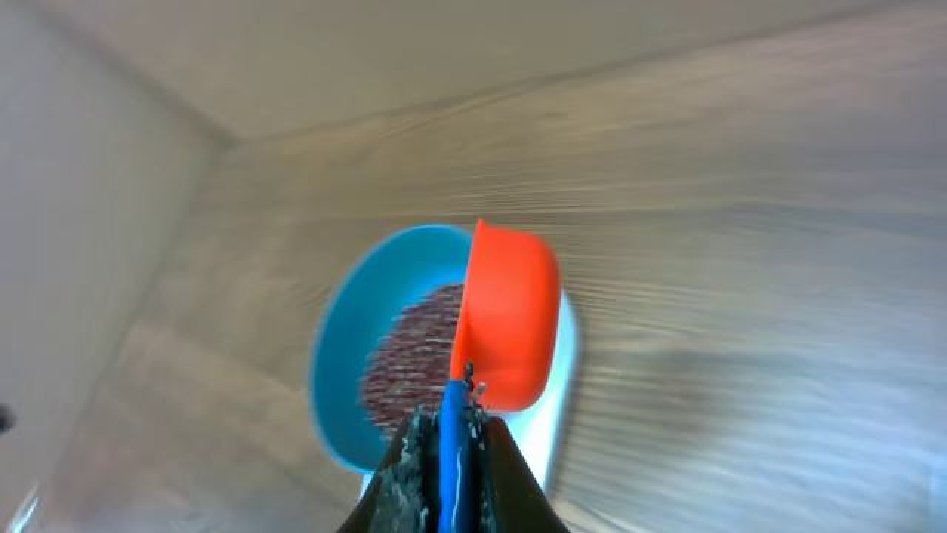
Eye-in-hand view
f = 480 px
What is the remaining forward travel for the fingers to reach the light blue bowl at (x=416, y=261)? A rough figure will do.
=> 11 in.
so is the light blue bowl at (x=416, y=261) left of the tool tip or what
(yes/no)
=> Yes.
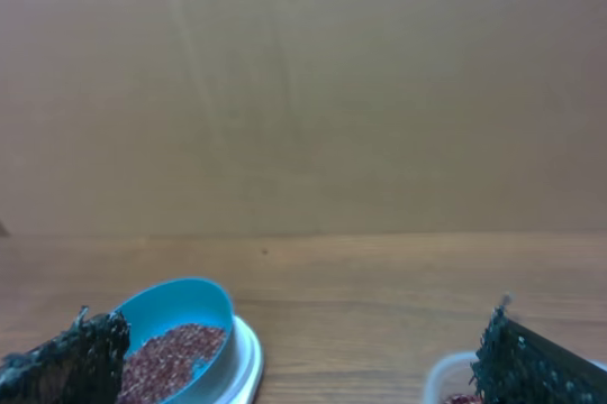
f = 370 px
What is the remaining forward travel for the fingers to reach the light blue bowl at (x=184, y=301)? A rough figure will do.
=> 11 in.
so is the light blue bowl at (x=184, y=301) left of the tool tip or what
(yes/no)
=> Yes.
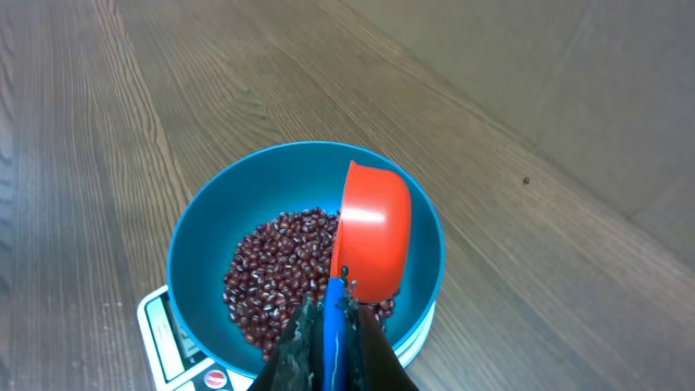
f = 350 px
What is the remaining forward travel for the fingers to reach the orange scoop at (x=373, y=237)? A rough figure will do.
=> 2 in.
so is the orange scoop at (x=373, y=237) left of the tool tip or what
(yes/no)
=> No.
